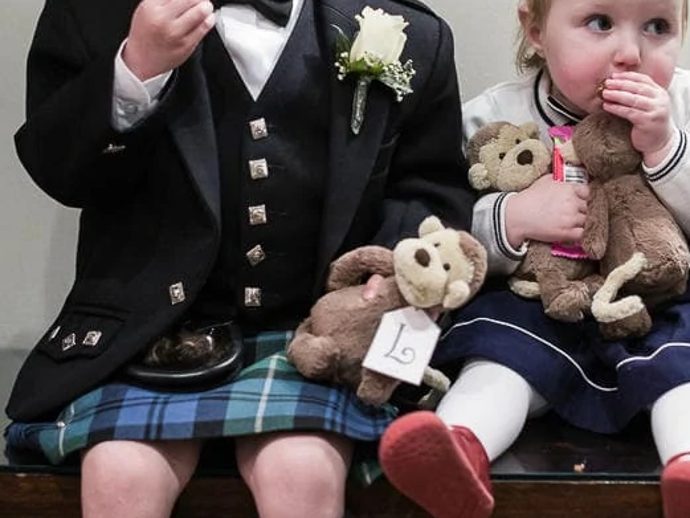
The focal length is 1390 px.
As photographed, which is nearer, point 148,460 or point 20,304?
point 148,460

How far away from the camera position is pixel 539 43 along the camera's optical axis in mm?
1612

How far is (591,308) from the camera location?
59.0 inches

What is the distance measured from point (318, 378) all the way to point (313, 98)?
309mm

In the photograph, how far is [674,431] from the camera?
4.54 ft

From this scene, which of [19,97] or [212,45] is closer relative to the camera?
[212,45]

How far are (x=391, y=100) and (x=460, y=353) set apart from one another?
0.95ft

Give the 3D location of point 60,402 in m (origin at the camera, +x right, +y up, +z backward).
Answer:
(-0.29, -0.15, -1.44)

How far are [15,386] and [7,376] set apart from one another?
29 cm

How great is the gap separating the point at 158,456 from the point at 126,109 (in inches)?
14.0

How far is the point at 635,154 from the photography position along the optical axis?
1520 millimetres

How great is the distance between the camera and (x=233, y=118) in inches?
59.5

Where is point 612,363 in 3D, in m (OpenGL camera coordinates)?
(0.29, -0.11, -1.50)

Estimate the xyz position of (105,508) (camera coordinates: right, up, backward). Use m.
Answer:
(-0.23, -0.24, -1.35)

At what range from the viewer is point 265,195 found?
150 cm

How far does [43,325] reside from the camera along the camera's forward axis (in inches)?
75.9

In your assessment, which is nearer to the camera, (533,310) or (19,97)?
(533,310)

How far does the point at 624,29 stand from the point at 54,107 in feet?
2.03

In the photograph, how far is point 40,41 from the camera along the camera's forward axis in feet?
5.05

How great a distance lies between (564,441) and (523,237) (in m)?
0.23

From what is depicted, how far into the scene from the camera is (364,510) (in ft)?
4.63
